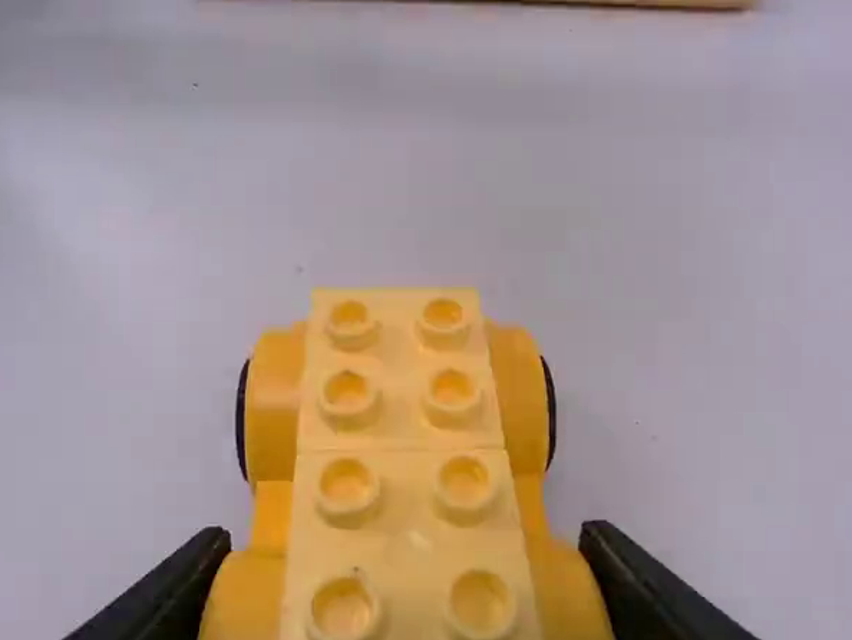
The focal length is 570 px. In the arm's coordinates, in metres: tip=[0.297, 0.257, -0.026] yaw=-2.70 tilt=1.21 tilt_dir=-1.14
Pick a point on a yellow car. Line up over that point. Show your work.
Yellow car: pixel (399, 445)
Spot straight below the gripper: (411, 557)
Offset right in the image ≈ -0.002 m
Offset up in the image ≈ 0.008 m
Image right, in the arm's axes = (cos(yaw), sin(yaw)) = (cos(-2.70), sin(-2.70)) = (-0.904, -0.427)
Image up, in the arm's axes = (-sin(yaw), cos(yaw)) = (0.427, -0.904)
Move = offset right × image right + offset up × image up = -0.002 × (-0.904, -0.427) + 0.008 × (0.427, -0.904) = (0.005, -0.006) m
New position = tip + move = (0.297, 0.257) + (0.005, -0.006) = (0.302, 0.251) m
Length of the move = √(0.005² + (-0.006)²) = 0.008 m
Already lined up (within 0.02 m)? 0.008 < 0.02, so yes
